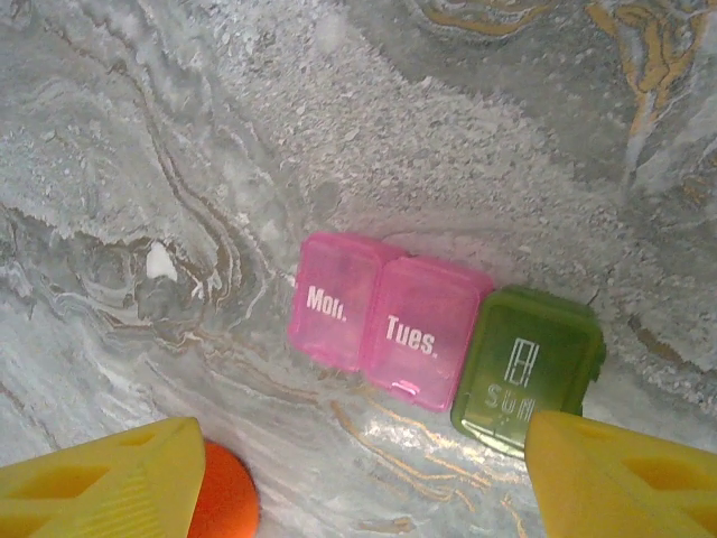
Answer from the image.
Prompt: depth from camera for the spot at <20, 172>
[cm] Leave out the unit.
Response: 25.3

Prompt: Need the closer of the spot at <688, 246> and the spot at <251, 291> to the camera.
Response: spot at <688, 246>

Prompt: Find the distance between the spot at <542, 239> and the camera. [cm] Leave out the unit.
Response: 12.3

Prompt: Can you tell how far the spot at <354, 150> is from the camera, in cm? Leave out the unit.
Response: 14.8

